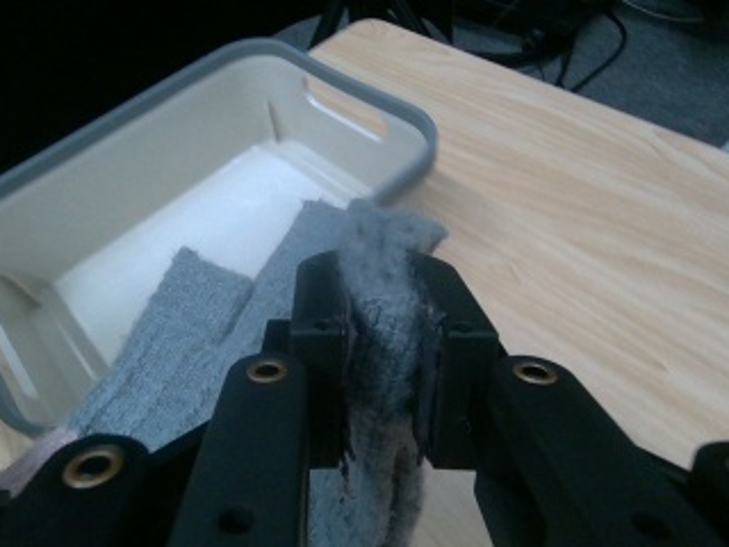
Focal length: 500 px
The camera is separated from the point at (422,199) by 37.5 cm.
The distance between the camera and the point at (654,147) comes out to 39.0 cm.
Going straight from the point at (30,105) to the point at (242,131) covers 92.4 cm.
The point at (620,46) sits 148.4 cm from the camera.
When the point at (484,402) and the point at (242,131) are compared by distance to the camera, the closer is the point at (484,402).
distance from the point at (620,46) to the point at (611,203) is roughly 139.5 cm
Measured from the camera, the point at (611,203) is 35.9 cm away.
